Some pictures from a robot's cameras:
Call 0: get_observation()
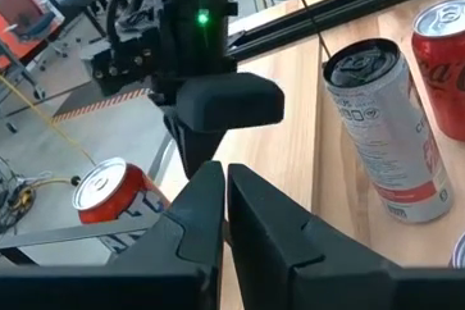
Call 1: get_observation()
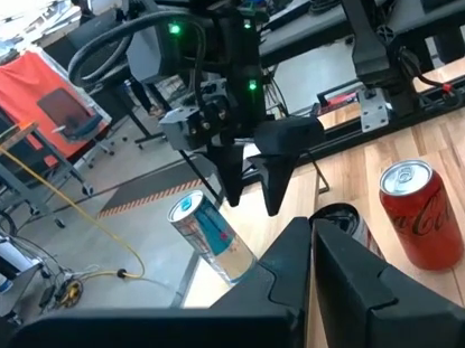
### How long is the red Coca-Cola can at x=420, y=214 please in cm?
Roughly 13.1 centimetres at its longest.

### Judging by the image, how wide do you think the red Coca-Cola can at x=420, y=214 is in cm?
Around 6.0 centimetres across.

